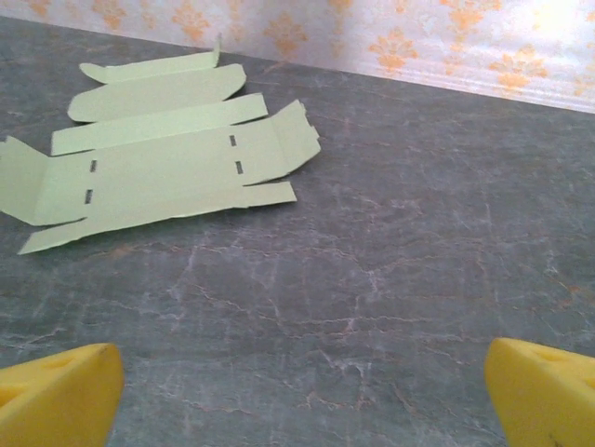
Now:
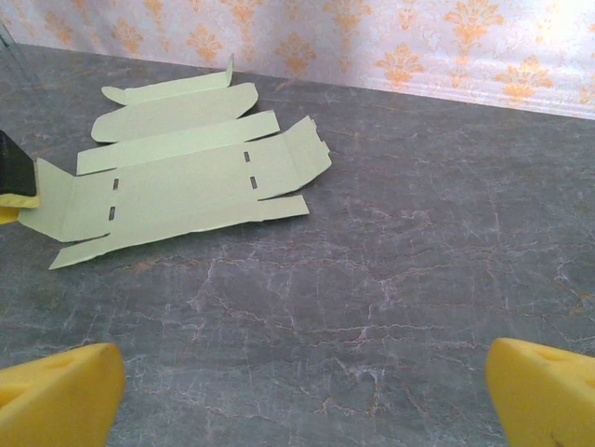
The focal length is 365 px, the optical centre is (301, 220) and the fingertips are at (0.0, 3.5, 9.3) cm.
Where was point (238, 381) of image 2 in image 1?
[218, 373]
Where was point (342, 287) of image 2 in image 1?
[329, 277]
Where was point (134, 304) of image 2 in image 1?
[110, 292]
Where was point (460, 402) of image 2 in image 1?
[447, 397]
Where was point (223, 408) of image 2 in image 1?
[202, 402]
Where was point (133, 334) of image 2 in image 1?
[108, 324]
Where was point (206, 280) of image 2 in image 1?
[187, 268]
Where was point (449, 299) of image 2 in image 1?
[438, 291]
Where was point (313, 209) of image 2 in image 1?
[301, 196]
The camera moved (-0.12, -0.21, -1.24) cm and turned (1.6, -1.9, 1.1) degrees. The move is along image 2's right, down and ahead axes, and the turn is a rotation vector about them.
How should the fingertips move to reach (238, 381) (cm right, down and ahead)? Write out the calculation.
Same point in image 1: (218, 373)
Lens distortion: small
Corrected for the turn = (218, 373) rotated by (-1.6, 1.9, -1.1) degrees = (233, 385)
Shift in x = 233 - 238 = -5 px, too small to triangulate
Depth by eye ≈ 25.0 cm
Right of the camera = (x - centre x) * depth / focal length = (238 - 301) * 25.0 / 365 = -4.3 cm
Down from the camera = (y - centre y) * depth / focal length = (381 - 220) * 25.0 / 365 = 11.0 cm
From the fingertips = (right, down, depth) - fingertips = (-4.3, 11.0, 25.0) - (0.0, 3.5, 9.3) = (-4.3, 7.5, 15.7) cm
Would closing now pinch that exact spot? no
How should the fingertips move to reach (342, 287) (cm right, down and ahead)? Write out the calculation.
Same point in image 1: (329, 277)
Lens distortion: small
Corrected for the turn = (329, 277) rotated by (-1.6, 1.9, -1.1) degrees = (343, 287)
Shift in x = 343 - 342 = 1 px, too small to triangulate
Depth by eye ≈ 29.5 cm
Right of the camera = (x - centre x) * depth / focal length = (342 - 301) * 29.5 / 365 = 3.3 cm
Down from the camera = (y - centre y) * depth / focal length = (287 - 220) * 29.5 / 365 = 5.4 cm
From the fingertips = (right, down, depth) - fingertips = (3.3, 5.4, 29.5) - (0.0, 3.5, 9.3) = (3.3, 1.9, 20.2) cm
Would closing now pinch that exact spot? no
